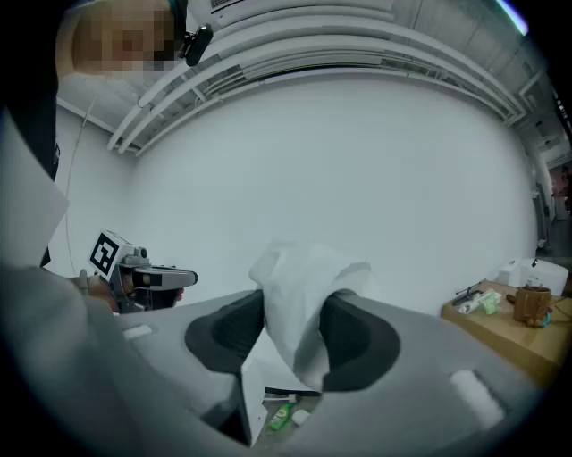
3D dist the point at (326, 200) to the point at (231, 125) ... 36.2 in
sensor-to-point at (326, 200) distance ... 28.2 in
the point at (165, 233) distance to camera ... 33.1 in
estimated 3D distance, the point at (333, 213) to the point at (165, 233) ... 47.5 in
